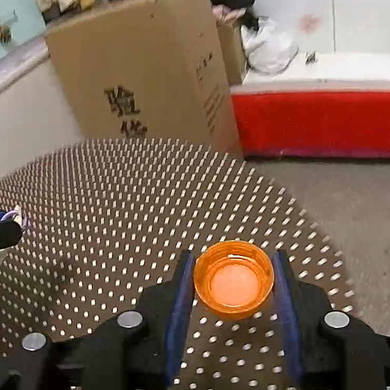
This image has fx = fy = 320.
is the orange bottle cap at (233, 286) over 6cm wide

no

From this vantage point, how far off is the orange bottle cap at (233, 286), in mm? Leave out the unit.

120

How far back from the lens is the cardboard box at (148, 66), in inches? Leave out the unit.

31.9

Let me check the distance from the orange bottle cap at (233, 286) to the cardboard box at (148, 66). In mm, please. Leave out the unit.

805

